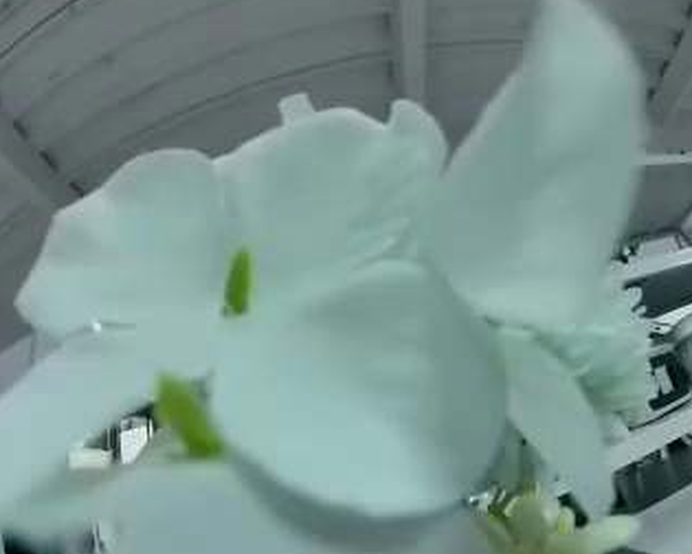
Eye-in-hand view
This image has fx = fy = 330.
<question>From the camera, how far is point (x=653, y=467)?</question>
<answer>81.4 in.</answer>
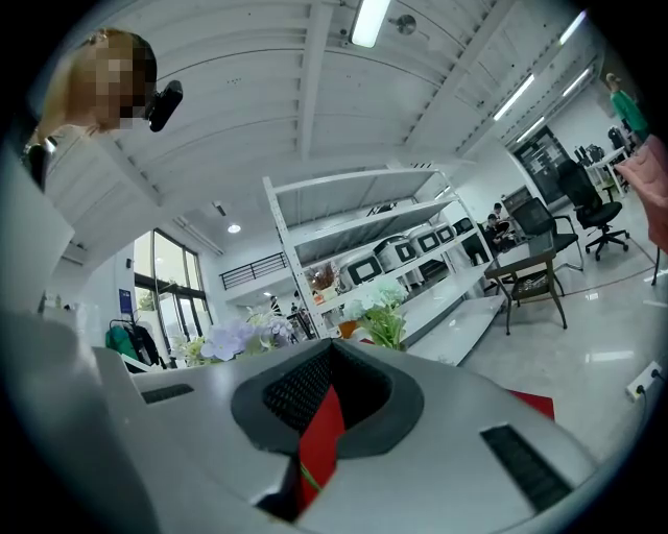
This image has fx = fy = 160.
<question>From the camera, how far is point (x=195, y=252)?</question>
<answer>208.6 in.</answer>
